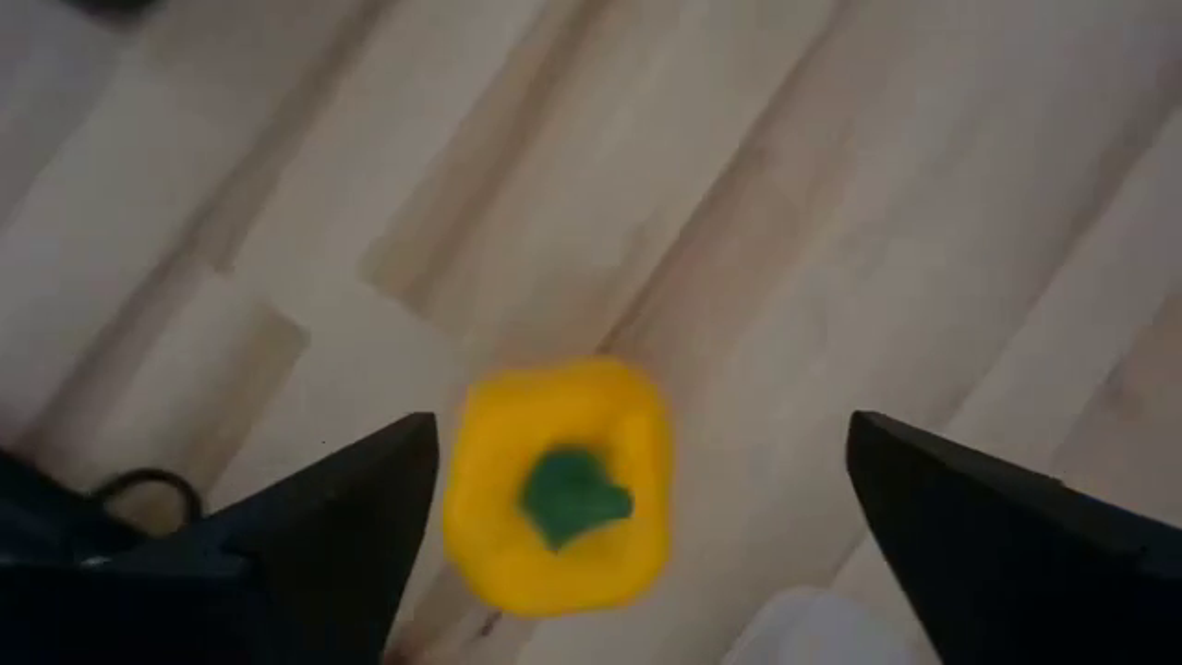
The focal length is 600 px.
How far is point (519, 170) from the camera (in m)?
0.230
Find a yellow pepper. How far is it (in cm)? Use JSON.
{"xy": [556, 499], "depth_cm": 16.7}
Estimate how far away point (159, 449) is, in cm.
23.0
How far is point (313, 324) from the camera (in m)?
0.230
